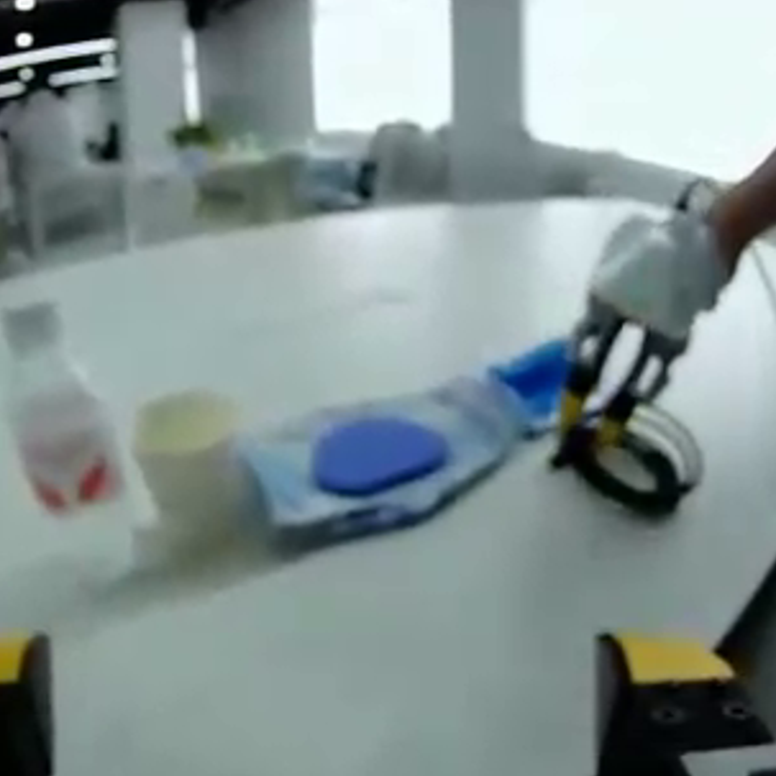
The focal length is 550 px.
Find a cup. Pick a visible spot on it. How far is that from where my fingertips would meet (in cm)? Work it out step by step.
Where the fingertips would meet: at (305, 624), depth ≈ 12.4 cm
Cup: at (188, 464), depth ≈ 30.1 cm
Forward = object depth - fingertip depth = 30.1 - 12.4 = 17.7 cm
Right of the fingertips ≈ -7.0 cm
Down from the fingertips ≈ -2.2 cm
Total distance = √(forward² + right² + down²) = √(17.7² + (-7.0)² + (-2.2)²) = 19.2 cm
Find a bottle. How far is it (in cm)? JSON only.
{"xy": [65, 434], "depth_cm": 26.1}
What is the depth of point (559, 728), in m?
0.22
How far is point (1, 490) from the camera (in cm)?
39.3
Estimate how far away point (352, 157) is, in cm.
293.3
